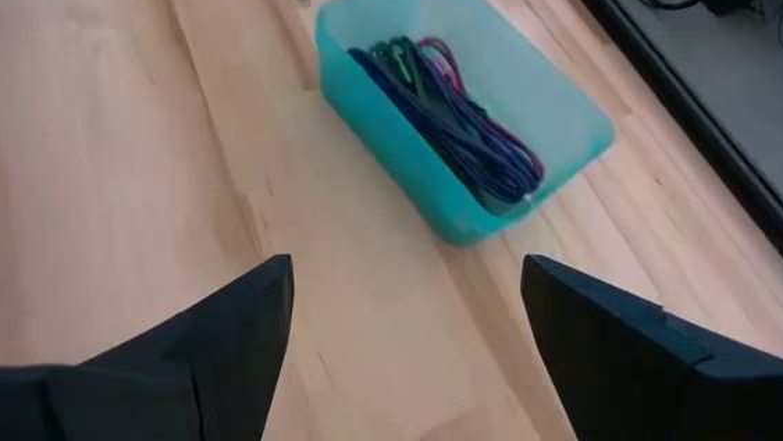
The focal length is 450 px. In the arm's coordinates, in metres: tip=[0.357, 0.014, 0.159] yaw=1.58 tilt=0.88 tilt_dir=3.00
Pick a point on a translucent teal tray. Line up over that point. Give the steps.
Translucent teal tray: pixel (426, 3)
Where the gripper would land: (338, 368)
Offset right in the picture: about 0.052 m
Offset up in the picture: about 0.263 m
Picture right, in the arm's axes = (cos(yaw), sin(yaw)) = (cos(1.58), sin(1.58)) = (-0.009, 1.000)
Picture up, in the arm's axes = (-sin(yaw), cos(yaw)) = (-1.000, -0.009)
Move = offset right * picture right + offset up * picture up = 0.052 * (-0.009, 1.000) + 0.263 * (-1.000, -0.009) = (-0.263, 0.050) m
Target = tip + move = (0.357, 0.014) + (-0.263, 0.050) = (0.094, 0.064) m
Length of the move = sqrt((-0.263)^2 + 0.050^2) = 0.268 m
Lined up already (within 0.02 m)? 0.268 >= 0.02, so no
